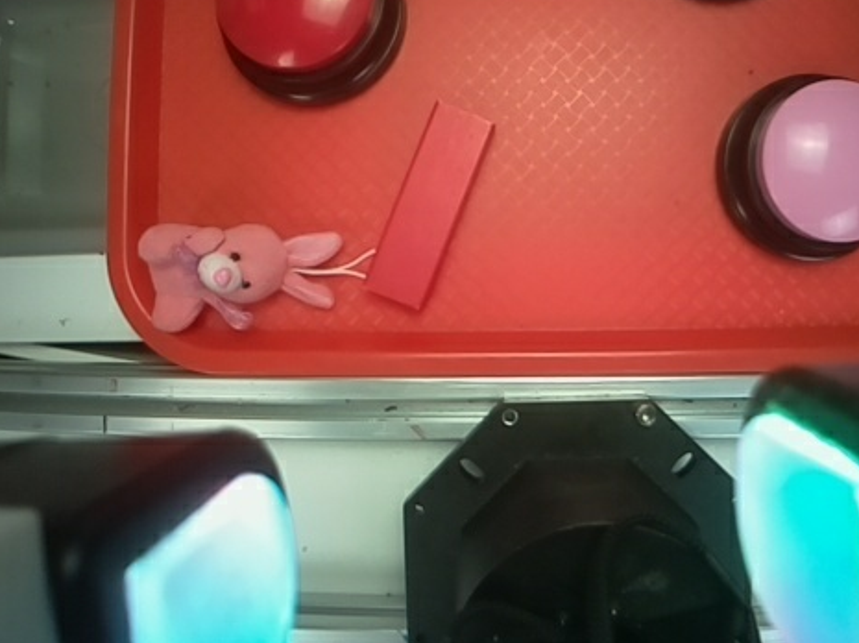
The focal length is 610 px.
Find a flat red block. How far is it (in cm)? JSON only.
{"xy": [433, 206], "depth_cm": 27.2}
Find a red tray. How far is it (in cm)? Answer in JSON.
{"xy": [553, 346], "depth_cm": 27.8}
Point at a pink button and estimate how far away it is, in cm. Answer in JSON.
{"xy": [828, 159], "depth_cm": 25.7}
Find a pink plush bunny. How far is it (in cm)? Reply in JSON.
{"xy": [231, 266], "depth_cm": 25.2}
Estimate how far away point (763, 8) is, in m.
0.29
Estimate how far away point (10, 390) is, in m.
0.28
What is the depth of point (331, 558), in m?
0.28
